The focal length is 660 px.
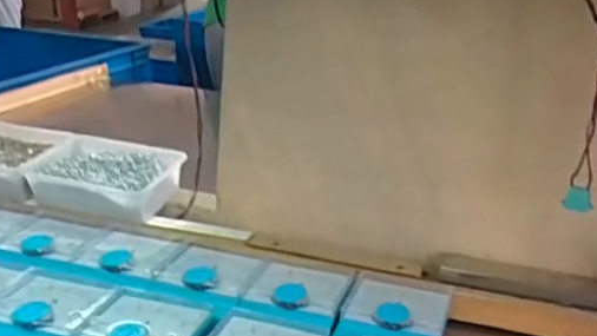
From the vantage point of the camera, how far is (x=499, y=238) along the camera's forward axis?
687 mm

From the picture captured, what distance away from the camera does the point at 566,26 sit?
0.617m

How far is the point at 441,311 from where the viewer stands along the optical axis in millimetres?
618

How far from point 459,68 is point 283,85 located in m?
0.193

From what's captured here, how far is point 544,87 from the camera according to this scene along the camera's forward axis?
637 mm

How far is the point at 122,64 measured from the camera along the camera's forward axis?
1.809 meters

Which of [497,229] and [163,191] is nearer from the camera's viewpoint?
[497,229]

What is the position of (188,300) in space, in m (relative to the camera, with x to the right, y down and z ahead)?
(-0.107, 0.129, 0.639)

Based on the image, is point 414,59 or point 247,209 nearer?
point 414,59

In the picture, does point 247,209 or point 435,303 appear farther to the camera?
point 247,209

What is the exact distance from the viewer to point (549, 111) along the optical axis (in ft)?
2.104

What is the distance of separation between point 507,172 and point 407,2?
205 mm

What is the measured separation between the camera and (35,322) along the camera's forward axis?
59.8 centimetres

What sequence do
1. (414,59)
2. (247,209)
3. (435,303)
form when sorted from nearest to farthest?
(435,303) < (414,59) < (247,209)

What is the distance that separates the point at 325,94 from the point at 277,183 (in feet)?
0.376

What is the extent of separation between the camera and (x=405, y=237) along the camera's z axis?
711 mm

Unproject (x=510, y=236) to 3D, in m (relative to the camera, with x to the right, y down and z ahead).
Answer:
(0.225, 0.073, 0.683)

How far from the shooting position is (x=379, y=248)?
722mm

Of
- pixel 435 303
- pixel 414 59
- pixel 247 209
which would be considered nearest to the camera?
pixel 435 303

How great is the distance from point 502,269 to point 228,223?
0.322 metres

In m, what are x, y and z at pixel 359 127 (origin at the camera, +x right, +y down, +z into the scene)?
(0.067, -0.043, 0.719)

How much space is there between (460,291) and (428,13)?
0.949 feet

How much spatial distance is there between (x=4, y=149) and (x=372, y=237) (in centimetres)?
52.2
